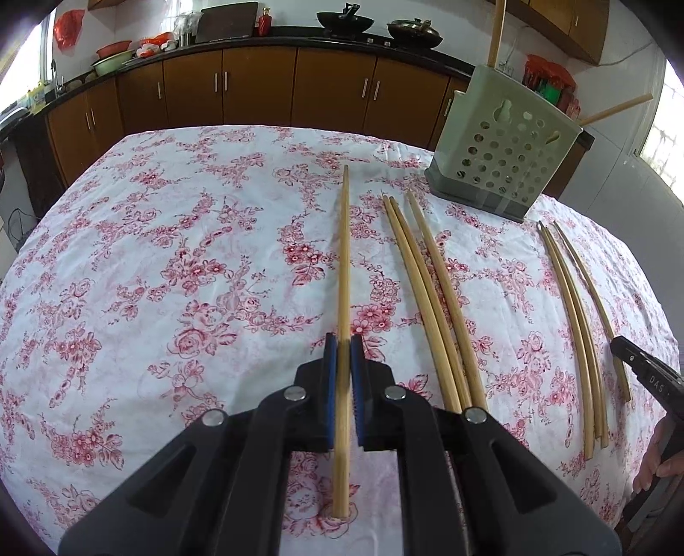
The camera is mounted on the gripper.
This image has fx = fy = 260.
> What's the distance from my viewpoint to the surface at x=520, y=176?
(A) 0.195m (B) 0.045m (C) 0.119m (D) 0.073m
A
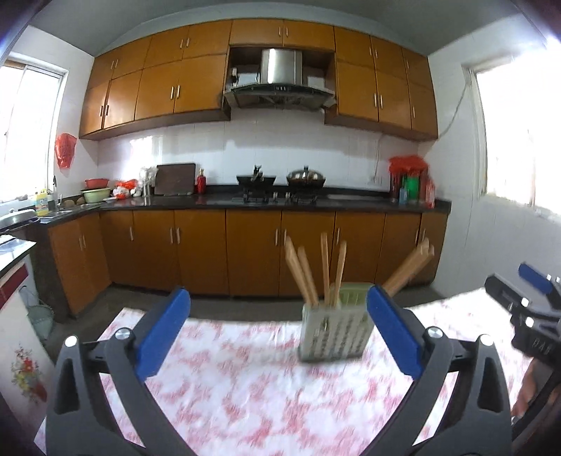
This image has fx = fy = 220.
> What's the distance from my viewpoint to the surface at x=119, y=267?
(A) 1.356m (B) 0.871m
A
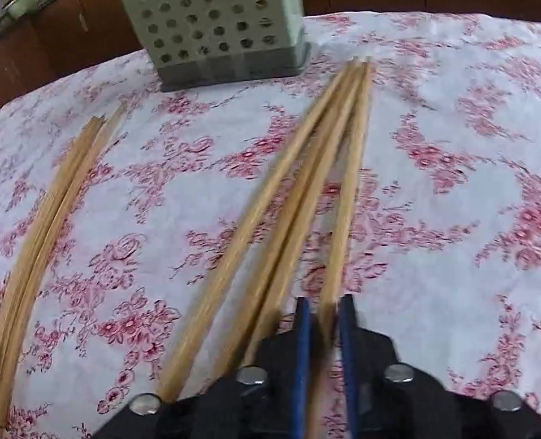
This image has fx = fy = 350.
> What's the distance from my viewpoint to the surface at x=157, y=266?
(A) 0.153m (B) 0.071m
A
